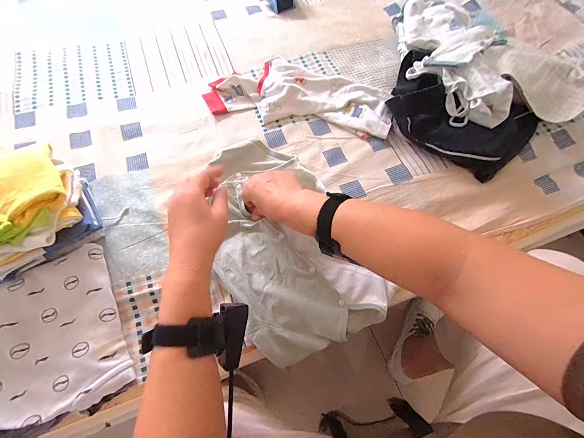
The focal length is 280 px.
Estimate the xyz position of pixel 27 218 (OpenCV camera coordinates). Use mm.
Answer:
(-326, 0, 344)

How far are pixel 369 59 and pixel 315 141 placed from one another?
0.893 feet

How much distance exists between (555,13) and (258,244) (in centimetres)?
88.4

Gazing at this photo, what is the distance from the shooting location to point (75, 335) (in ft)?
1.151

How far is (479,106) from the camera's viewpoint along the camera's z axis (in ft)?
1.517

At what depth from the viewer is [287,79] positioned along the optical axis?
543 mm

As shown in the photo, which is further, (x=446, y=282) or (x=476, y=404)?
(x=476, y=404)

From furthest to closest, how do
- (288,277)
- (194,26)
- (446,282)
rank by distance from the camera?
(194,26), (288,277), (446,282)

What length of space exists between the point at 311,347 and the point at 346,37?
0.672 m

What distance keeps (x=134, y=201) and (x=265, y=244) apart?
0.740 ft

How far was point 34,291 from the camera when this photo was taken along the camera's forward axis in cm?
37.0

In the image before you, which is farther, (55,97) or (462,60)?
(55,97)

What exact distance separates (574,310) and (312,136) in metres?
0.432

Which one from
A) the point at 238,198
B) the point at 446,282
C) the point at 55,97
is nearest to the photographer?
the point at 446,282

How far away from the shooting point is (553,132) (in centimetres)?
53.6

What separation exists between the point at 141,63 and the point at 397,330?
90.1 cm

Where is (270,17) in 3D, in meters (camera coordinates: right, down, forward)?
(-0.054, -0.495, 0.686)

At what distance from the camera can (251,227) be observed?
0.454 meters

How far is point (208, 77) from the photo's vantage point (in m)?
0.588

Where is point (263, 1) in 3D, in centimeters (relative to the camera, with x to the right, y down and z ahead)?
(-7.1, -54.4, 69.7)

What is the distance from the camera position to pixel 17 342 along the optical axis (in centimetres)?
34.4

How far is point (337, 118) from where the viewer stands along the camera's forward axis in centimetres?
53.6

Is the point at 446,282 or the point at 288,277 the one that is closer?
the point at 446,282
